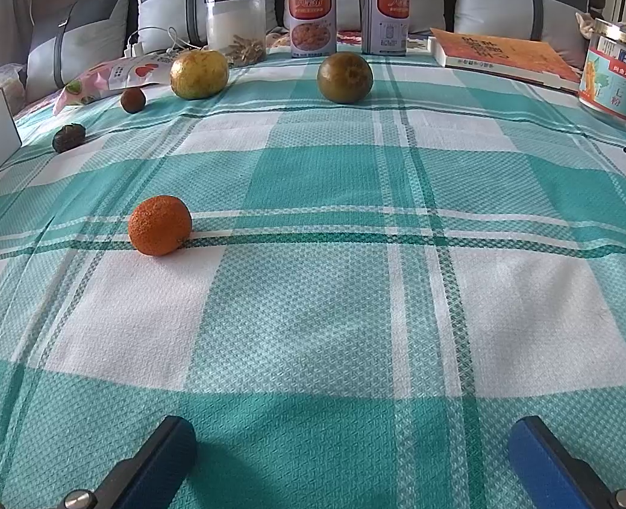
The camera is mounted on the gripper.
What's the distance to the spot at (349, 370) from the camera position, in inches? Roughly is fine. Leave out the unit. 5
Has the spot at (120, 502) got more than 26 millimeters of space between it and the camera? yes
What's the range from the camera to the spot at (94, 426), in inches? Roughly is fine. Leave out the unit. 4
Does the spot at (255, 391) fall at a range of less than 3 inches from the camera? no
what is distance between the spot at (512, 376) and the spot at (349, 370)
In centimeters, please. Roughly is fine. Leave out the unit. 6
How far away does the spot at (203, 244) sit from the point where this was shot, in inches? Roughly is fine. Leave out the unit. 7
